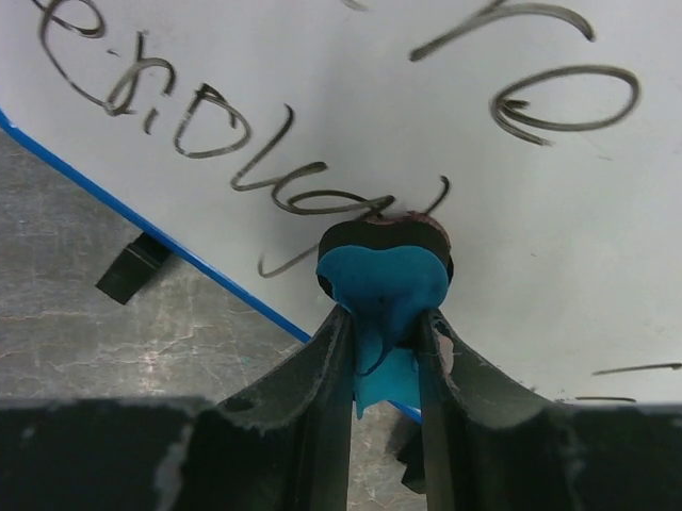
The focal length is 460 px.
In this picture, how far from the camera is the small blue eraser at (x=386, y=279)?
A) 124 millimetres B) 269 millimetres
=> A
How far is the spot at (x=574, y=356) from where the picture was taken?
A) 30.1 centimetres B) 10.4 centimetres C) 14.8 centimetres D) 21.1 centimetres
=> C
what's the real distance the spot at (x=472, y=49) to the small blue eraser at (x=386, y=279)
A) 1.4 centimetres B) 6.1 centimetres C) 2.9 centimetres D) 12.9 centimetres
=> B
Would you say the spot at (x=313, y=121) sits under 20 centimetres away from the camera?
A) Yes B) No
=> A
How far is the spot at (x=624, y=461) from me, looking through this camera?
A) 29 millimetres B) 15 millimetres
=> A
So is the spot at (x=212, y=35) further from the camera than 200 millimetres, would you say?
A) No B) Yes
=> A
